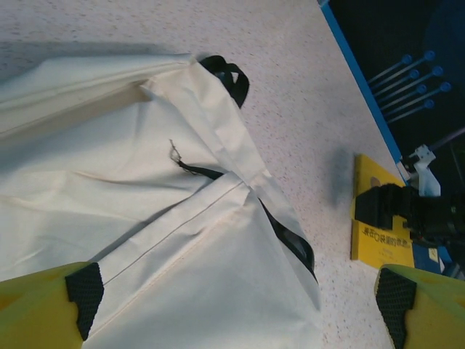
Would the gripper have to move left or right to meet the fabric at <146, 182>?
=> Left
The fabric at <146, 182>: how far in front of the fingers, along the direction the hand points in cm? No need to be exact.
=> 17 centimeters
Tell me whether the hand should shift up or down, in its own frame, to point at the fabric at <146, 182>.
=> Down
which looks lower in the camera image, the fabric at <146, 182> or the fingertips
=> The fingertips
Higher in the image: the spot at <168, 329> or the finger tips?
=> The finger tips
